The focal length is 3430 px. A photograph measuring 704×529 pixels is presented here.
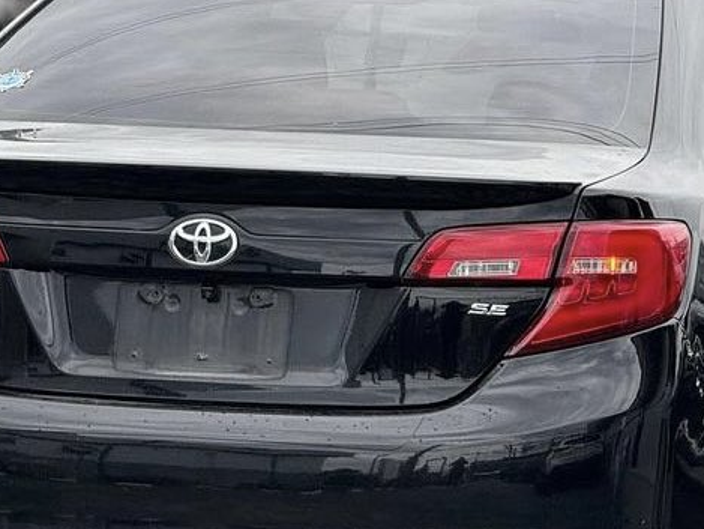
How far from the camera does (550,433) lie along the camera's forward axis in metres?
5.61

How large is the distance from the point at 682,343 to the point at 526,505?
38cm

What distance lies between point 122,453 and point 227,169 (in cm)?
51

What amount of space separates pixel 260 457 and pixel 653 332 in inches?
26.9

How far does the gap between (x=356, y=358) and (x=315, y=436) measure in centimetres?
15

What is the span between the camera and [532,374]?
5632 millimetres

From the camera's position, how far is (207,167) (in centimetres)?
574

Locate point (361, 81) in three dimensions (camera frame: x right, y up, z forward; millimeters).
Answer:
(16, 331, 6221)

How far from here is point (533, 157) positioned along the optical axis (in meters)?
5.83

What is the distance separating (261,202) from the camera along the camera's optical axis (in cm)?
572

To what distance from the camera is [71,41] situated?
6.45 m

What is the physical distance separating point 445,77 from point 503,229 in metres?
0.66

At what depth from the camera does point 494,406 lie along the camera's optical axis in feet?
18.4

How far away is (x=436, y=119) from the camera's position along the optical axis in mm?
6075

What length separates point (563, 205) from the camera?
566cm

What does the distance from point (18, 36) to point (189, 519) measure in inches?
49.7

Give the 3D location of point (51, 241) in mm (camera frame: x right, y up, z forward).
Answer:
(-506, 39, 5795)

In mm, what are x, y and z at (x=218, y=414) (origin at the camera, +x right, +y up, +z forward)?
(-221, -247, 5676)
